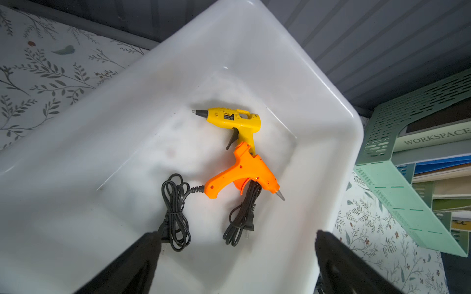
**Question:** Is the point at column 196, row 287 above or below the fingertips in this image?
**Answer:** In the image, the point at column 196, row 287 is below the fingertips.

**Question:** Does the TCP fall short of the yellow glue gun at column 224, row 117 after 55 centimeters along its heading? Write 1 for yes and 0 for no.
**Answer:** 0

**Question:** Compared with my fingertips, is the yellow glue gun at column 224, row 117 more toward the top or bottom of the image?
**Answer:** The yellow glue gun at column 224, row 117 is closer to the top edge than the fingertips.

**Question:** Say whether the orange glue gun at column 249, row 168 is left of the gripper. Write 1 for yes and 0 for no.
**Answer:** 0

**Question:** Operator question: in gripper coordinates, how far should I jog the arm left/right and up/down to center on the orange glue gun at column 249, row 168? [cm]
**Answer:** It's 2.4 centimeters right and 7.0 centimeters down in the gripper's frame.

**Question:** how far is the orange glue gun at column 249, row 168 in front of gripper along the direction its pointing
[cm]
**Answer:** About 17.2 centimeters, forward only.

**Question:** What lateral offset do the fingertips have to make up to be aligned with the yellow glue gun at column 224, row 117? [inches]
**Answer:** 0.7 inches left or so.

